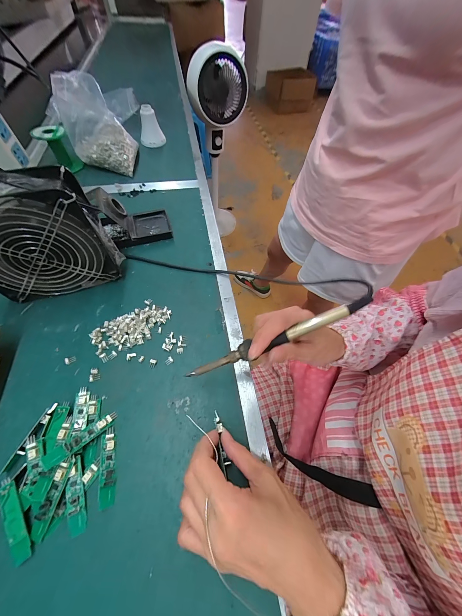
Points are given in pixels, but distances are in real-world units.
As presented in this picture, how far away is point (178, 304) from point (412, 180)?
441mm

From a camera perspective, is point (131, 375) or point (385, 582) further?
point (131, 375)

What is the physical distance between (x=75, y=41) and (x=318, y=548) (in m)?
2.31

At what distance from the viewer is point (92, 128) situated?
19.06 inches

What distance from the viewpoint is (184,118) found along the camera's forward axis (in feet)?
2.14

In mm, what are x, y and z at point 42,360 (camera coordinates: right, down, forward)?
(-242, 67, 283)

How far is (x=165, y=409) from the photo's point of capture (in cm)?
25.9

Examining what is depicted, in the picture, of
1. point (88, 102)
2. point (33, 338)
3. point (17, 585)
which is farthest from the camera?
point (88, 102)

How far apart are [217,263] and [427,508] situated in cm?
35.8

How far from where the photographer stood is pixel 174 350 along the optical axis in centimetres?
29.4

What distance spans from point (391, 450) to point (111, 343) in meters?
0.35

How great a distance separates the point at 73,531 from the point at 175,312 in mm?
242

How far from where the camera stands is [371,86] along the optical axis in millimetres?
345

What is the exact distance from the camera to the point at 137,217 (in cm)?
41.6

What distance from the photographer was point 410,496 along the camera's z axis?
0.648ft

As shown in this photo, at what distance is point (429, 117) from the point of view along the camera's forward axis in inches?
12.86

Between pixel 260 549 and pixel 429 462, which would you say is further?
pixel 429 462

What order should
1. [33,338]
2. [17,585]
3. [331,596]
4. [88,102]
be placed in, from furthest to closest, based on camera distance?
1. [88,102]
2. [33,338]
3. [17,585]
4. [331,596]

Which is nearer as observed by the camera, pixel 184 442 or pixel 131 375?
pixel 184 442

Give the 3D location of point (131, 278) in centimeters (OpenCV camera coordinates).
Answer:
(-16.2, -4.8, 35.6)

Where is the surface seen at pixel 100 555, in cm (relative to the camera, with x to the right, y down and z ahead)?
(-11.6, 22.0, 19.5)

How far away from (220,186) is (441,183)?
50.85 inches

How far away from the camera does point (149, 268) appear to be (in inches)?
14.45
